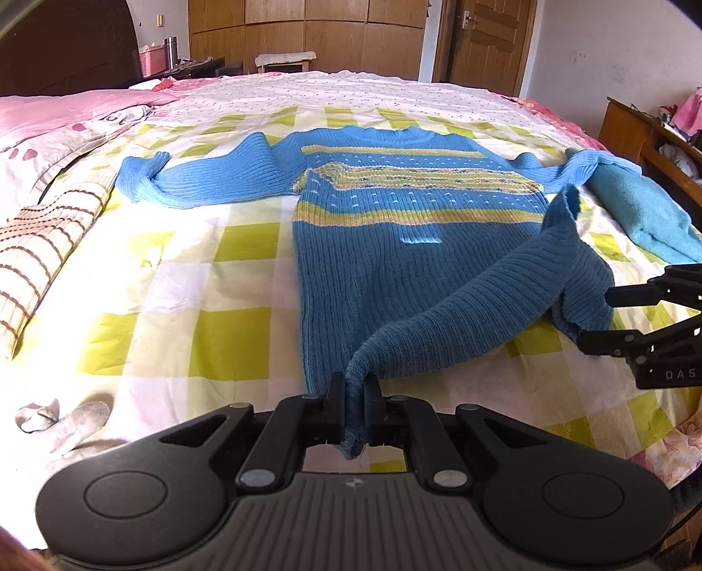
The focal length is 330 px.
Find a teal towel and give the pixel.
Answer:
(635, 211)

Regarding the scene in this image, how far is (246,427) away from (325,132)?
0.454m

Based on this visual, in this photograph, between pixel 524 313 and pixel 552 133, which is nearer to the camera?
pixel 524 313

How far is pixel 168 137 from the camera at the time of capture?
1.679ft

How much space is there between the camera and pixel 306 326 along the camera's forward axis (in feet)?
0.716

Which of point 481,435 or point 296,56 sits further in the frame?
point 296,56

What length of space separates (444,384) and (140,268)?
0.275 meters

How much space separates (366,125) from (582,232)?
15.69 inches

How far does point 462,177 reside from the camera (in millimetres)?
392

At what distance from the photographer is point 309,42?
172.2 cm

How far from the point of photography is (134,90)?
2.253ft

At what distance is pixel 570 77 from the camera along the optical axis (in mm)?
1773

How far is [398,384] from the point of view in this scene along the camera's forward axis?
0.202 metres

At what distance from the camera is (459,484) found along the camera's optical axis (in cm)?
5.7

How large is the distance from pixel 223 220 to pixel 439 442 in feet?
1.002

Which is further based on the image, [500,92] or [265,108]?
[500,92]

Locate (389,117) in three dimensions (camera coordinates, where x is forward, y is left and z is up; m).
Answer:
(0.571, -0.072, 0.374)

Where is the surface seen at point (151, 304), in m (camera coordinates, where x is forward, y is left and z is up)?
(0.229, 0.163, 0.001)

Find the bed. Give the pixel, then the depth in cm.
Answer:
(184, 333), 21.4 cm
